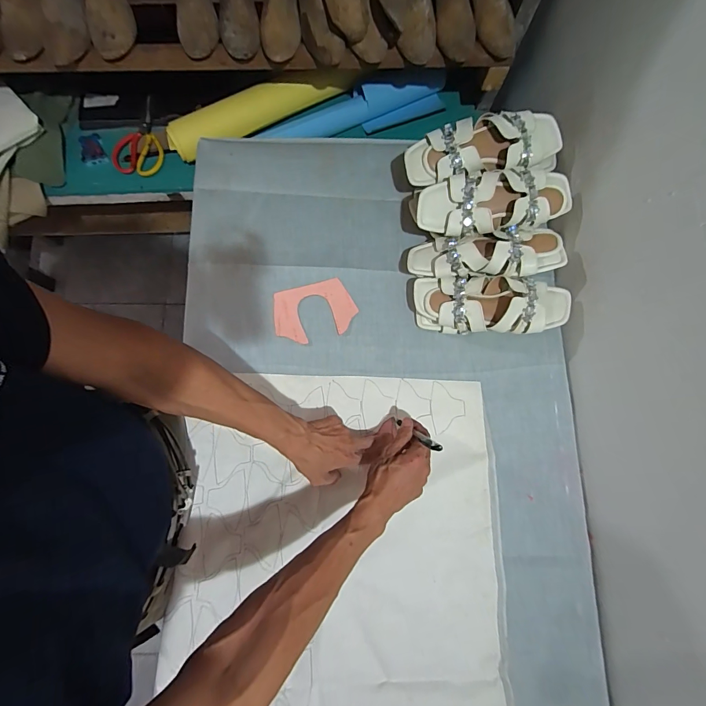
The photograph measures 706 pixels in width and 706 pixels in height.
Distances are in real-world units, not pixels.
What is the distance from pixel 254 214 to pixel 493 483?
649 millimetres

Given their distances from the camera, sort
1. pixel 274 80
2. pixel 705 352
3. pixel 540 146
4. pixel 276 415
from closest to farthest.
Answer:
pixel 276 415 → pixel 705 352 → pixel 540 146 → pixel 274 80

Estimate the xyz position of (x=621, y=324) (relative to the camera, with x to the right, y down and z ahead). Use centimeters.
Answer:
(45.1, -4.7, 61.4)

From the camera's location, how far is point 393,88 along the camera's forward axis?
87.2 centimetres

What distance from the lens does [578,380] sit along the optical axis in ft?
2.173

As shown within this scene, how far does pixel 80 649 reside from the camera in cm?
25.0

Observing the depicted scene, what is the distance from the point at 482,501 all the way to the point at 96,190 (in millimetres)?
1073

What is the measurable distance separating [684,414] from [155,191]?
1142 millimetres

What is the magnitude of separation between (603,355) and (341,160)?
607mm

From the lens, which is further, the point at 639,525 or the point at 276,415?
the point at 639,525

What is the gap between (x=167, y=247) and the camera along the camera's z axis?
1512mm

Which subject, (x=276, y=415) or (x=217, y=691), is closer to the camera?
(x=217, y=691)

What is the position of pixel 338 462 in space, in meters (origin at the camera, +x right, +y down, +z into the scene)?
(-0.021, 0.163, 0.543)

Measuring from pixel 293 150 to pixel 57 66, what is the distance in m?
0.461

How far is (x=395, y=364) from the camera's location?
65.7 cm

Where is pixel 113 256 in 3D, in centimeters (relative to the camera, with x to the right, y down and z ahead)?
(-95.8, -38.6, 146.3)

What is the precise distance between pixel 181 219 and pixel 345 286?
2.975 ft

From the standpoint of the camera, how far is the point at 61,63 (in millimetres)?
700

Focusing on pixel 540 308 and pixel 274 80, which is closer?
pixel 540 308

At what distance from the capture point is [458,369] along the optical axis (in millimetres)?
659

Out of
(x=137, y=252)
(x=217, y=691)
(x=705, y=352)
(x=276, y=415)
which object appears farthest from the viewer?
(x=137, y=252)

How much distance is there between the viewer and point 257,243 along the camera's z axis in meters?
0.684

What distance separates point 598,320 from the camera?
63.6 cm
